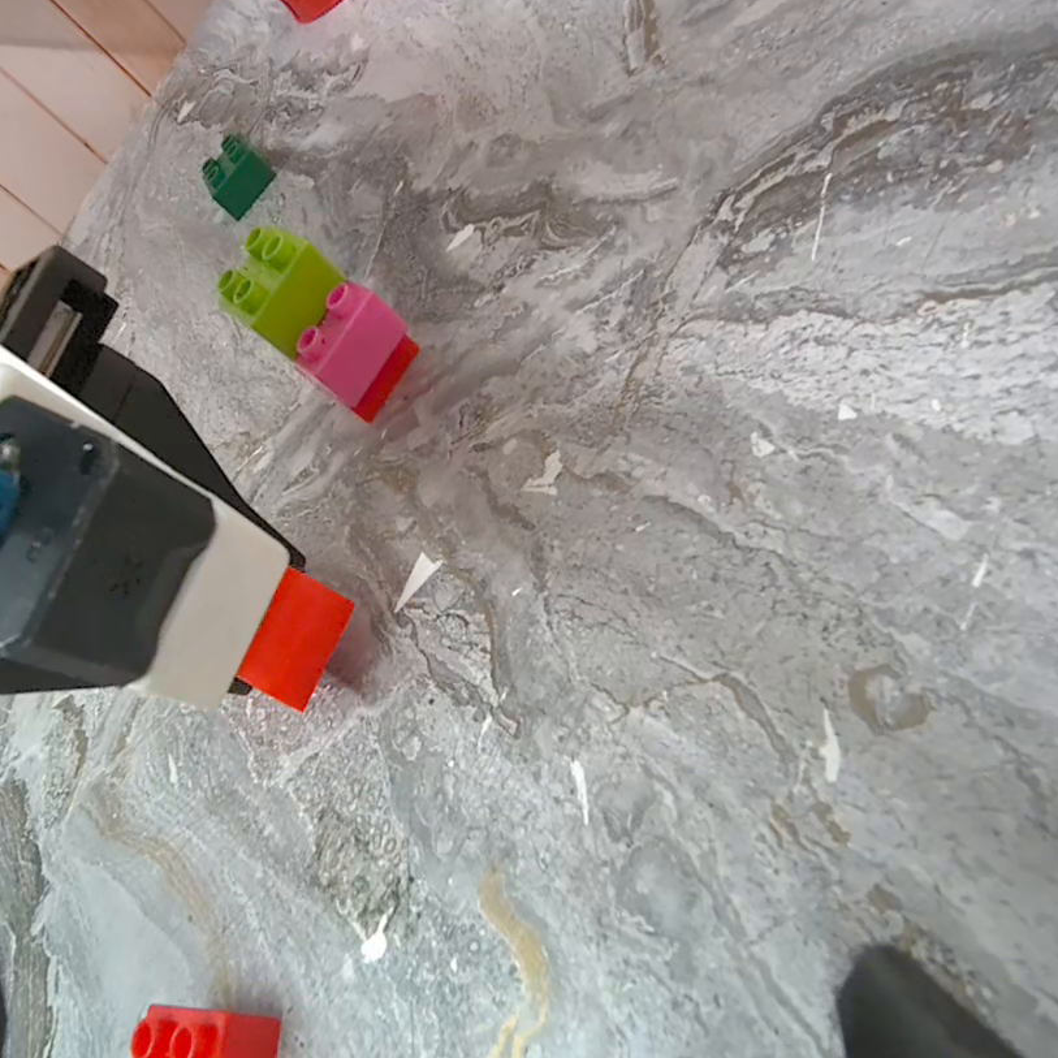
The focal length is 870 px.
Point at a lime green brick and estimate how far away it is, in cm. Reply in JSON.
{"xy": [275, 292], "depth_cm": 28.7}
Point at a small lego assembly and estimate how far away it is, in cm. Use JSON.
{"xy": [206, 1056], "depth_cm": 21.6}
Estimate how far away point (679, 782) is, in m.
0.19
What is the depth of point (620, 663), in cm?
21.1
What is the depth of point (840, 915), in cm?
16.0
